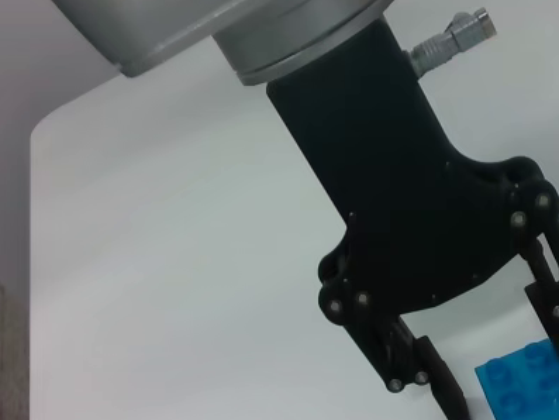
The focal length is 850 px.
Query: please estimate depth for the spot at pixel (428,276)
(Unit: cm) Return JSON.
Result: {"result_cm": 27.8}
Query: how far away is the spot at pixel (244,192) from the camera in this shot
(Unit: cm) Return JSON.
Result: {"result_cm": 51.9}
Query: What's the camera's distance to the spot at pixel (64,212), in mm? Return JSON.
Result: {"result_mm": 607}
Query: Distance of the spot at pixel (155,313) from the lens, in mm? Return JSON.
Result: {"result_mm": 468}
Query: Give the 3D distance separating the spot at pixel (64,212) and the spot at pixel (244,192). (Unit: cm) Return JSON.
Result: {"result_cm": 15.4}
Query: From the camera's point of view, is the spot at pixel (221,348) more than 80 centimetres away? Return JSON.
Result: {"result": false}
